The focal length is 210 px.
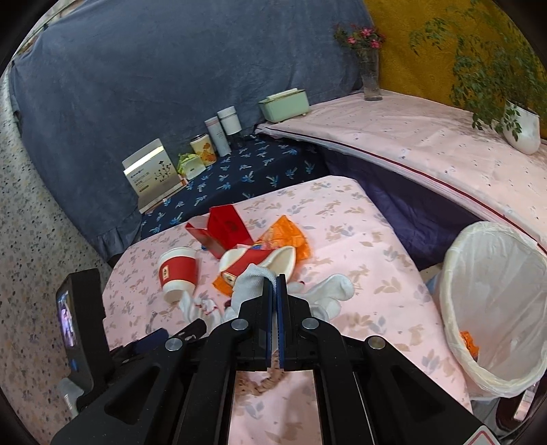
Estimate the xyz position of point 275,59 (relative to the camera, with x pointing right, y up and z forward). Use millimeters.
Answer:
(1, 799, 757)

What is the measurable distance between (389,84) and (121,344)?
4.759ft

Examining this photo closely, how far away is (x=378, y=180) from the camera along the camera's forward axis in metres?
0.629

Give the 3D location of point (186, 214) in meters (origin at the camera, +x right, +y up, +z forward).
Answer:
(-0.272, 0.048, 0.610)

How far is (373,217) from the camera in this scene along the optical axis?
0.323m

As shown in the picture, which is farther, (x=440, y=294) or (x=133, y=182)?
(x=133, y=182)

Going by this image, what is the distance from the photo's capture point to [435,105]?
612 mm

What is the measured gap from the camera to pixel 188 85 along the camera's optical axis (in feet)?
2.294

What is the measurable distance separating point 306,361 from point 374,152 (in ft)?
1.543

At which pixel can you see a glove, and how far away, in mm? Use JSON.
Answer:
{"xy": [255, 277], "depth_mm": 121}

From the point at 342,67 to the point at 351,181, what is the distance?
89.5cm

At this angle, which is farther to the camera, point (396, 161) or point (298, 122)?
point (298, 122)

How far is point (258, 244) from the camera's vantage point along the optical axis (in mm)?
325

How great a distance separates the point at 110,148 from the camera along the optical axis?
2.179 feet

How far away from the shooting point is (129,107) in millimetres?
622

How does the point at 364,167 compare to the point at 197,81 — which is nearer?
the point at 364,167

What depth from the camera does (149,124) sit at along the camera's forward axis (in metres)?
0.718

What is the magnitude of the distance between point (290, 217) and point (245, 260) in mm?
149
